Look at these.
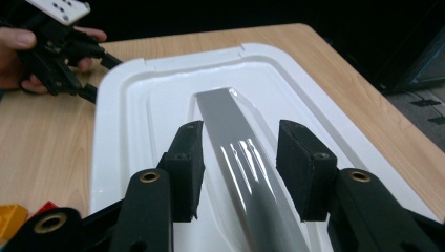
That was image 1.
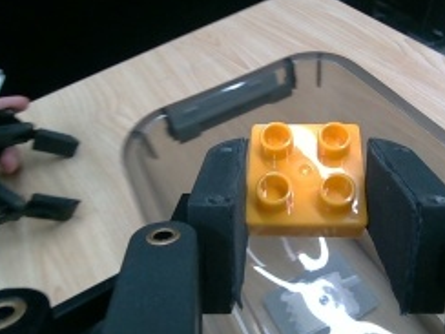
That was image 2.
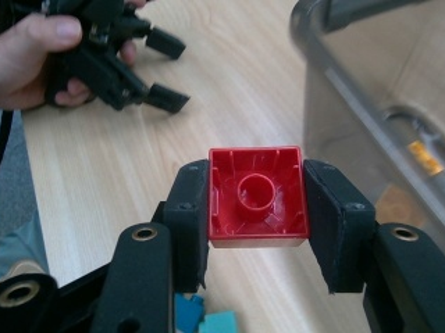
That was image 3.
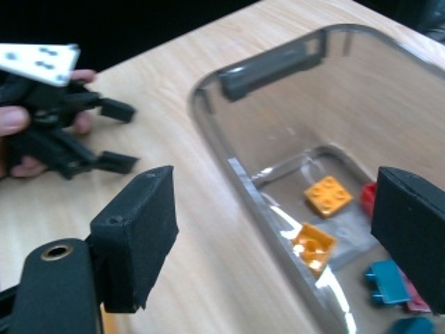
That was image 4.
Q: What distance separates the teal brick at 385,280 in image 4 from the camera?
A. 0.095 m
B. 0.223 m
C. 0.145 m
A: B.
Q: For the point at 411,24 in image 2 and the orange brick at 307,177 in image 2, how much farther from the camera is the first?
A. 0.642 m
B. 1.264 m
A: B.
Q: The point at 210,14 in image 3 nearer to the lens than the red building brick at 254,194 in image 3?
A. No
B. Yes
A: A.
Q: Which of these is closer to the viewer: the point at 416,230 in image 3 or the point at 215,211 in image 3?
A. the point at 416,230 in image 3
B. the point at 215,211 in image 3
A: A.
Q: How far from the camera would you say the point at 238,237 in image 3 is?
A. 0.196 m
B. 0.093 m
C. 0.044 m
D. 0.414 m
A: B.
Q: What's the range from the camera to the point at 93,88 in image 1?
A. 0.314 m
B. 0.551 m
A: A.
